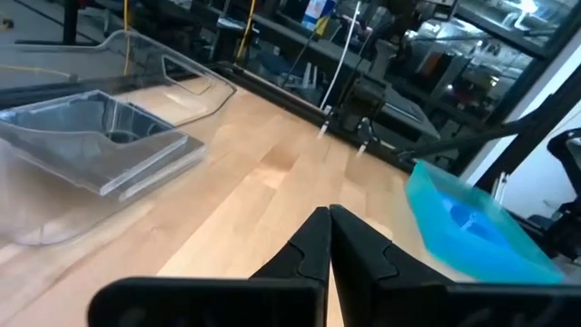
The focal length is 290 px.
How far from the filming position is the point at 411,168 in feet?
2.433

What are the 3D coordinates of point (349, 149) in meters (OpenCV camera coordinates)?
(0.135, -0.043, 0.711)

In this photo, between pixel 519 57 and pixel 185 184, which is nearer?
pixel 185 184

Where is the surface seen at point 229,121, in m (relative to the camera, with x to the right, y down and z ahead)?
(-0.120, -0.086, 0.553)

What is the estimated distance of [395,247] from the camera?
0.071 meters

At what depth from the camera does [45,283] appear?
0.654 feet

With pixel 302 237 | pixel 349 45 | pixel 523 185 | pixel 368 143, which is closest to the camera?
pixel 302 237

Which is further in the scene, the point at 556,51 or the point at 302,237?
the point at 556,51

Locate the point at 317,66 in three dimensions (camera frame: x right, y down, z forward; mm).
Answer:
(86, -357, 1045)

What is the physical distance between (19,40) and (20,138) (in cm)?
312.2

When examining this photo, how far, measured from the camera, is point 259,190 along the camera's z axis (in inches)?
15.95

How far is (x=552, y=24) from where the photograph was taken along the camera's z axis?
3077 millimetres

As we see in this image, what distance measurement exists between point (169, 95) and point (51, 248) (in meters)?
0.366

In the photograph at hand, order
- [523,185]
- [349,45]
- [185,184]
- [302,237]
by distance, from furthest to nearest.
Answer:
[523,185] → [349,45] → [185,184] → [302,237]

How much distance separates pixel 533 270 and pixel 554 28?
154.56 inches

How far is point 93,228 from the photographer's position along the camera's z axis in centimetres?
24.9

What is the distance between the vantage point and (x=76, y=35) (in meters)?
2.935

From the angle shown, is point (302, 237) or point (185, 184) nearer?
point (302, 237)

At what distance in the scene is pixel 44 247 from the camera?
21.8 cm

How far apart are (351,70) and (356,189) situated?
602 millimetres

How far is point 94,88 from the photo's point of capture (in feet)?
1.366

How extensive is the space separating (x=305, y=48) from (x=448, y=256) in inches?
32.04

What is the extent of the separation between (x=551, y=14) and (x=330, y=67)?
3517mm
